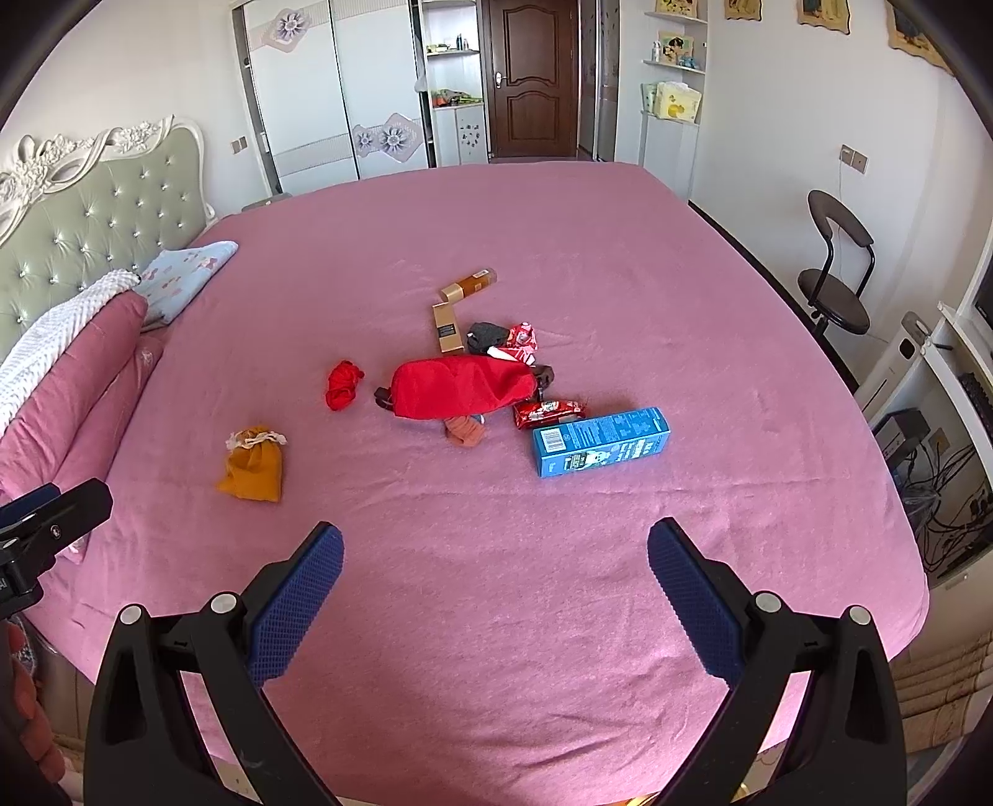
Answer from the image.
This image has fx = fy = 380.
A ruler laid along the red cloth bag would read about 19.3 cm.
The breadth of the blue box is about 5.9 cm.
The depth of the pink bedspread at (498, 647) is 34.5 cm.
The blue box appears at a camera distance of 44.7 cm.
